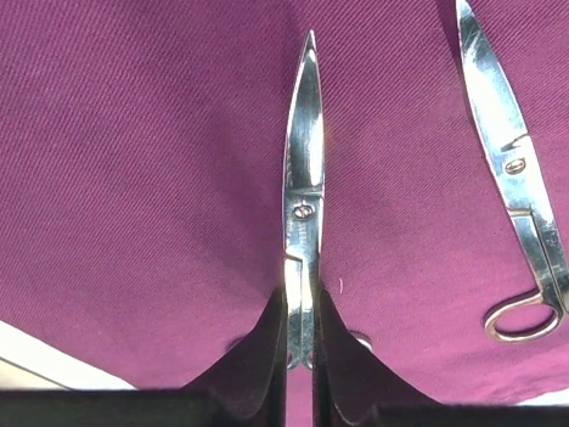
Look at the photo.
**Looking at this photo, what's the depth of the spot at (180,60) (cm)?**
9 cm

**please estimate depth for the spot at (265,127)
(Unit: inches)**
4 in

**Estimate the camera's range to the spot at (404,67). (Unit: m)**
0.09 m

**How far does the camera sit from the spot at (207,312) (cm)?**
15 cm

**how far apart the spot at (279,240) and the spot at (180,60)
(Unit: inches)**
2 in

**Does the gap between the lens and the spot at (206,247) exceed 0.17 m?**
no

